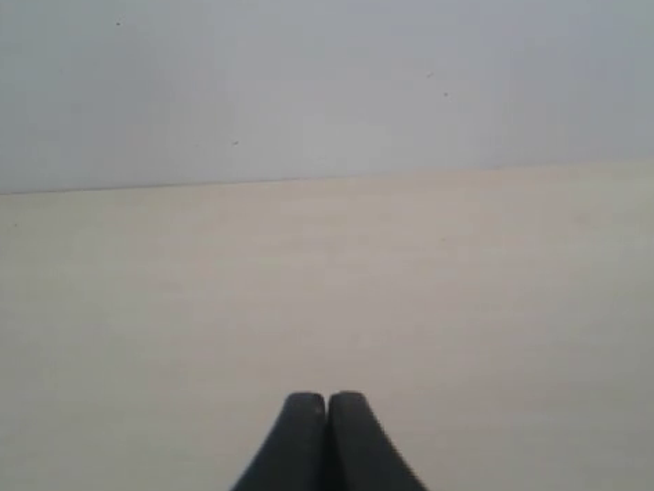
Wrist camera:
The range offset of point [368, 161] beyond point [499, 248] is 129 mm.
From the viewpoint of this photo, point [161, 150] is 682 mm away.
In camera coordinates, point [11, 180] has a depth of 702 mm.
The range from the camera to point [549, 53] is 629 mm.
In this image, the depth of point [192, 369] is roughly 449 mm.
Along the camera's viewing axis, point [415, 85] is 645 mm out.
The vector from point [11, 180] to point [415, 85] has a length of 419 mm.
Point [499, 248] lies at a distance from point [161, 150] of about 345 mm.
